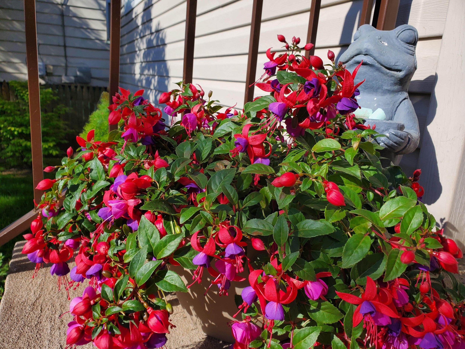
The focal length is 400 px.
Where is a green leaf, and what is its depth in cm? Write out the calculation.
Position in the image: (159, 206)
Endpoints: (142, 205), (174, 209)
Apparent size = √((174 − 142)² + (209 − 205)²) = 32 px
Real size ≈ 4.5 cm
Depth = focal length × real size ÷ apparent size = 400 × 4.5 ÷ 32 = 56.2 cm
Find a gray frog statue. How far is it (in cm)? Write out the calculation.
Position in the image: (386, 84)
Endpoints: (376, 30), (399, 161)
Apparent size = √((399 − 376)² + (161 − 30)²) = 133 px
Real size ≈ 31.9 cm
Depth = focal length × real size ÷ apparent size = 400 × 31.9 ÷ 133 = 95.9 cm
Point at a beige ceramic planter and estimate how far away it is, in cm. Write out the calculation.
Position in the image: (209, 304)
Endpoints: (171, 265), (233, 341)
Apparent size = √((233 − 171)² + (341 − 265)²) = 98 px
Real size ≈ 19.0 cm
Depth = focal length × real size ÷ apparent size = 400 × 19.0 ÷ 98 = 77.6 cm
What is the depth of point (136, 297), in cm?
56.0
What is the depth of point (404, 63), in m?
0.942
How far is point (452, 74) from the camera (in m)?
0.968
